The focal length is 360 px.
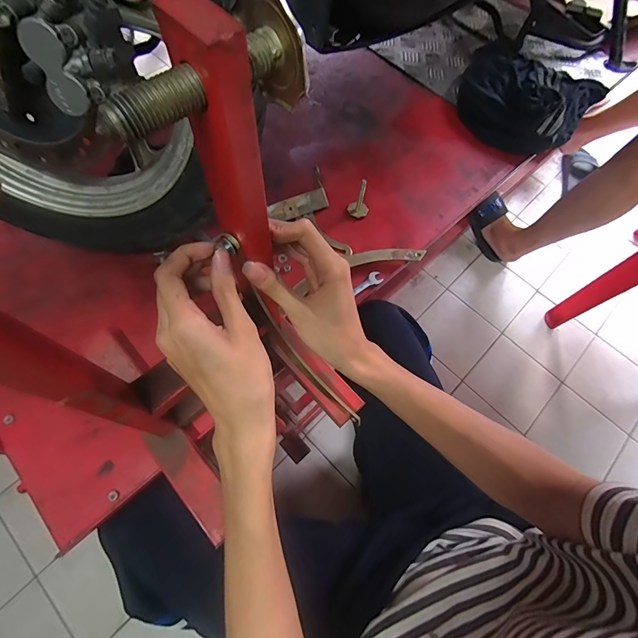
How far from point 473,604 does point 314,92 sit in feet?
2.744

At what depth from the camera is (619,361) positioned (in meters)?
1.061

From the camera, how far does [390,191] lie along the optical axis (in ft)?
2.064

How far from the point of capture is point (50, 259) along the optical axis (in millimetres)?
538

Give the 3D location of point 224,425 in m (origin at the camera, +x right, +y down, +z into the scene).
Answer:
(-0.067, 0.076, 0.260)

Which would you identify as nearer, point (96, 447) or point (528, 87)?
point (96, 447)

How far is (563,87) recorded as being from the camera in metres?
0.683

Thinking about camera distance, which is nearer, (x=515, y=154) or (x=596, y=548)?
(x=596, y=548)

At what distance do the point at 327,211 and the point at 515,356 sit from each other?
769 millimetres

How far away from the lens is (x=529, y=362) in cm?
104.1

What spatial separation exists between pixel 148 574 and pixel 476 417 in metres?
0.428

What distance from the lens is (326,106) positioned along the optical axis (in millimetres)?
713

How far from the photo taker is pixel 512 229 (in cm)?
106.9

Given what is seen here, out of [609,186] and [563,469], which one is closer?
[563,469]

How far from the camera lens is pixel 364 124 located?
701mm

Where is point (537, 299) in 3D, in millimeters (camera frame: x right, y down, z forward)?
(680, -61, 1133)

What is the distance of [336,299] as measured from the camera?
293 millimetres

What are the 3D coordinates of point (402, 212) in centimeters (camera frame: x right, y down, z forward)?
(14.0, -17.8, 60.8)

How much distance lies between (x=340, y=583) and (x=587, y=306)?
985 mm

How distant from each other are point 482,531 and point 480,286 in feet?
2.665

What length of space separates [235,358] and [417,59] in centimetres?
83.3

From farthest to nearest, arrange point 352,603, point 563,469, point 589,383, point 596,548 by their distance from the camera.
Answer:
1. point 589,383
2. point 352,603
3. point 563,469
4. point 596,548

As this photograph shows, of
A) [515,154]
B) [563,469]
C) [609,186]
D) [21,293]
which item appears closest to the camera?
[563,469]
